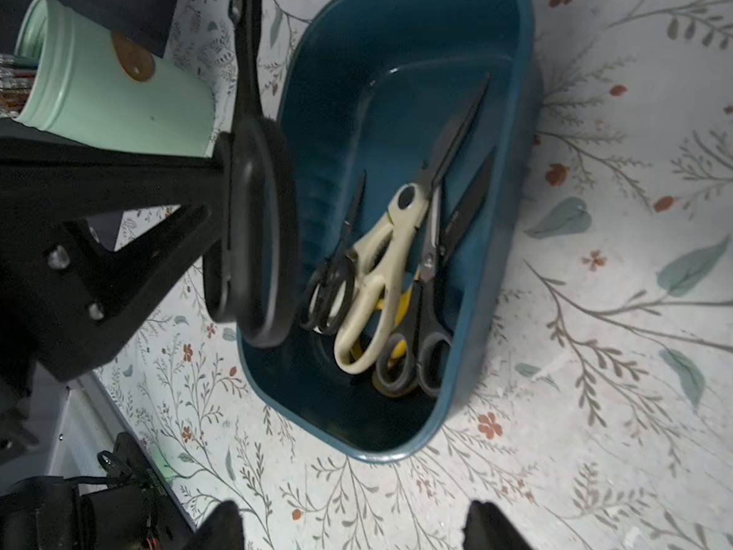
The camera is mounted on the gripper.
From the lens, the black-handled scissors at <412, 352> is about 24.4 centimetres away.
